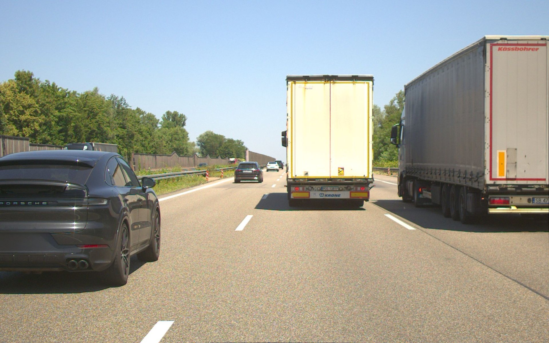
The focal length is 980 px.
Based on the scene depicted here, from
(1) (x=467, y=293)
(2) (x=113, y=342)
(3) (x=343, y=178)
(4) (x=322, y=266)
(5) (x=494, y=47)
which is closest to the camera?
(2) (x=113, y=342)

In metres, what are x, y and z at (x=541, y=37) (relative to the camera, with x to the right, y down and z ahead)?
(5.12, -2.47, 18.65)

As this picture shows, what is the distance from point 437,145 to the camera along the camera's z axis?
2788 centimetres

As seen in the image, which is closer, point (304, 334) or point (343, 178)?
point (304, 334)

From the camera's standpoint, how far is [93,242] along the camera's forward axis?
388 inches

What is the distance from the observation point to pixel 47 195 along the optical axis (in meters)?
9.22

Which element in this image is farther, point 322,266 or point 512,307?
point 322,266

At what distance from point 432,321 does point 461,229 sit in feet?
40.0

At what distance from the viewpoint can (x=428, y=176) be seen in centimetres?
2977

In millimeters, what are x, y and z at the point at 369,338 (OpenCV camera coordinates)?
(819, 1442, 8335)

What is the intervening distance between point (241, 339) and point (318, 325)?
1.01 m

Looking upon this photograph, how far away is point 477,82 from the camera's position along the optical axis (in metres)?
21.7

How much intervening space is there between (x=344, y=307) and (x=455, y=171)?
592 inches

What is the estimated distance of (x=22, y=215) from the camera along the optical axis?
916 centimetres

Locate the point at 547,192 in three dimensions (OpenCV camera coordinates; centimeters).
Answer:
(529, 47, 1881)

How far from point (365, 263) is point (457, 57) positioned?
37.6 ft

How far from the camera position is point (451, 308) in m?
10.1

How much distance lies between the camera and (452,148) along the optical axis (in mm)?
25228

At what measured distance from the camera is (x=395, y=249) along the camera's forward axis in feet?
54.1

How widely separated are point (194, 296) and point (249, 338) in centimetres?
259

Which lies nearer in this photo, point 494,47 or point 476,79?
point 494,47

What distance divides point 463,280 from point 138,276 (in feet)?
13.7

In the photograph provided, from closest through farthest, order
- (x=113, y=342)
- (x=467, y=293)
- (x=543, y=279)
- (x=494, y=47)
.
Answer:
1. (x=113, y=342)
2. (x=467, y=293)
3. (x=543, y=279)
4. (x=494, y=47)
